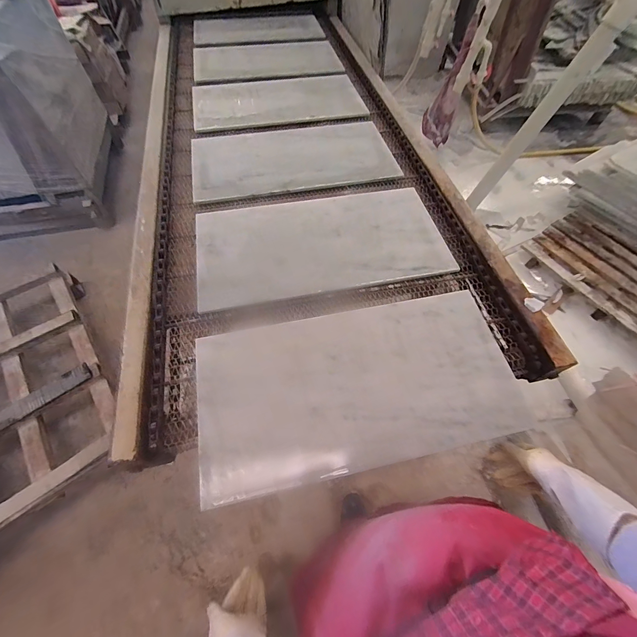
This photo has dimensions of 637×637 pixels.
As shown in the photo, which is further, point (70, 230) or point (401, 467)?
point (70, 230)

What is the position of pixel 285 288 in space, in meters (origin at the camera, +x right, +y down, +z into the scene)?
(-0.074, -0.067, 0.666)

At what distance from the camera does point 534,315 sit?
25.54 inches

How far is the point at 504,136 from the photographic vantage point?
2124 millimetres

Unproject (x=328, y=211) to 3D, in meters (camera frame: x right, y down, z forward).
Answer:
(0.026, -0.275, 0.773)

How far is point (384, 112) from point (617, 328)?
142.5 cm

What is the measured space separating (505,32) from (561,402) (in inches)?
91.67

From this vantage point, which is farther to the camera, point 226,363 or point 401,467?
point 401,467

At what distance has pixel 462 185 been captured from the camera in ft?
6.073

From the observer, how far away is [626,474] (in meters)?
0.992

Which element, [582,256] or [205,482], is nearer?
[205,482]

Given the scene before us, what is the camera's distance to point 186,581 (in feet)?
3.256

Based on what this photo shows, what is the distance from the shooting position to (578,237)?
160.2 cm

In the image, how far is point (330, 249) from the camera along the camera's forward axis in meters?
0.725

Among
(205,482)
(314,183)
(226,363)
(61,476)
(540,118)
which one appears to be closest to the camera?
(205,482)

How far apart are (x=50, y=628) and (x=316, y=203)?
4.954 feet

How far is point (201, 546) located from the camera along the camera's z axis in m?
1.034

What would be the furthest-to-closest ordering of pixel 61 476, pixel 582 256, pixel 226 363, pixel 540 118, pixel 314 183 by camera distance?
pixel 582 256 → pixel 540 118 → pixel 61 476 → pixel 314 183 → pixel 226 363

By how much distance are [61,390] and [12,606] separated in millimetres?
660

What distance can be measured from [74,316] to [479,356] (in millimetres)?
1476

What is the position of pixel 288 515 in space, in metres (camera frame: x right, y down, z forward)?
(-0.108, 0.702, 1.067)

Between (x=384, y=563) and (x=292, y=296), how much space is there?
1.580ft

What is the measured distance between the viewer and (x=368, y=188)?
0.872 metres
